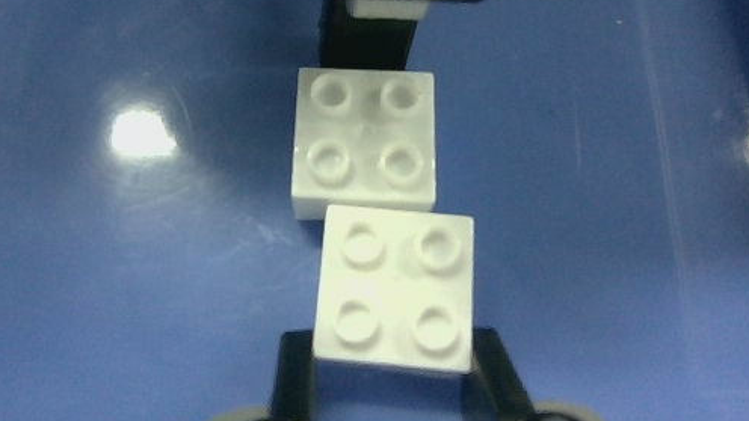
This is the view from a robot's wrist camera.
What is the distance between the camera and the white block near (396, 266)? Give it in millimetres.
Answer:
From where the picture was taken, the white block near (396, 266) is about 145 millimetres away.
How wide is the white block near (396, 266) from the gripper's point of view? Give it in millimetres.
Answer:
The span of the white block near (396, 266) from edge to edge is 31 millimetres.
